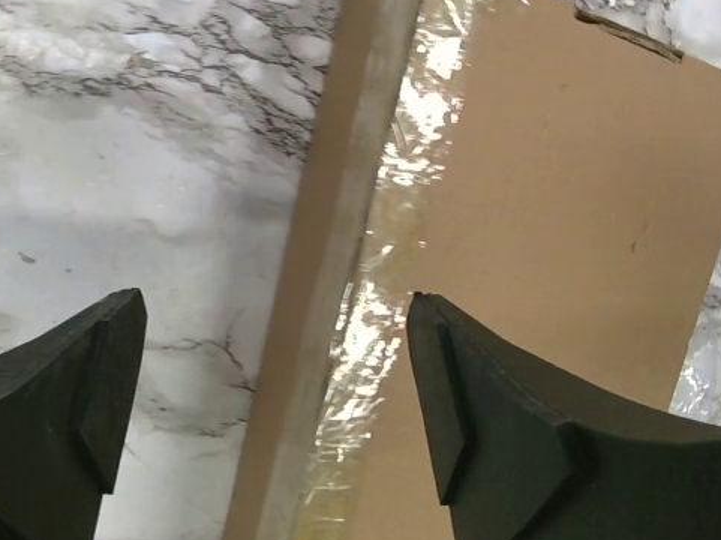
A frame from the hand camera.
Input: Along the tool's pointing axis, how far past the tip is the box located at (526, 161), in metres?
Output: Looking down the gripper's axis, the fingertips are behind the box located at (526, 161) by 0.072 metres.
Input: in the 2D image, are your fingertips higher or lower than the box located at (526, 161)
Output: The fingertips are lower in the 2D image.
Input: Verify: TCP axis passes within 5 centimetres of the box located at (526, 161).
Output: no
